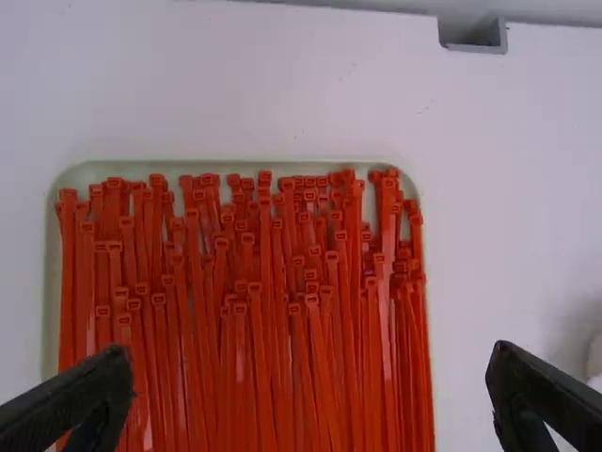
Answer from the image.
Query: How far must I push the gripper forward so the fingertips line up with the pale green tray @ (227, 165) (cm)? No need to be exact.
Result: About 19 cm
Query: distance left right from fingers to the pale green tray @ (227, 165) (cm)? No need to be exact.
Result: Left: 6 cm
